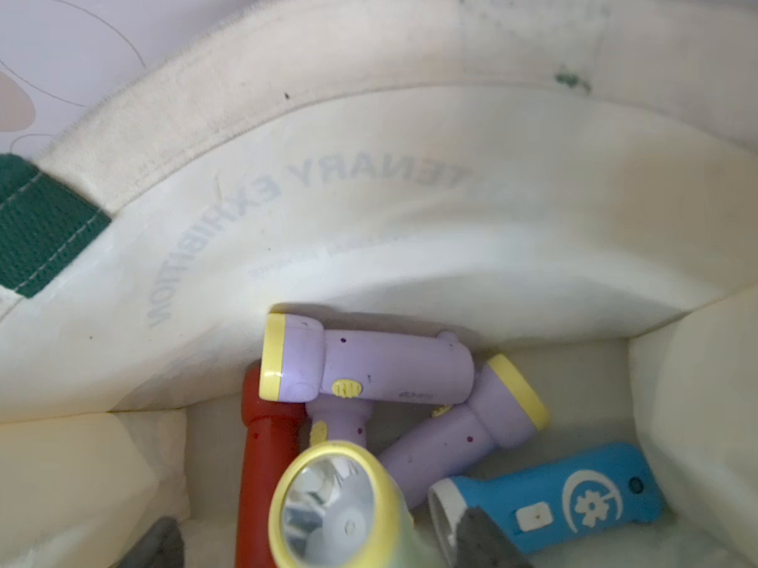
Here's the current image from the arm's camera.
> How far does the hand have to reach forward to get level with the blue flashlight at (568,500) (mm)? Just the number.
91
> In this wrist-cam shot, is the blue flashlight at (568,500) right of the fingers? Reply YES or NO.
YES
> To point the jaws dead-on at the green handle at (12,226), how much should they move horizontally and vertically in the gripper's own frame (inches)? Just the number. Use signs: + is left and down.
[3.6, -1.9]
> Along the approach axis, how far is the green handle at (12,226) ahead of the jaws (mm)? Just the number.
57
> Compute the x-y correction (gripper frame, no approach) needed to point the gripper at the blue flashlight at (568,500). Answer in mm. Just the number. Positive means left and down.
[-129, 101]
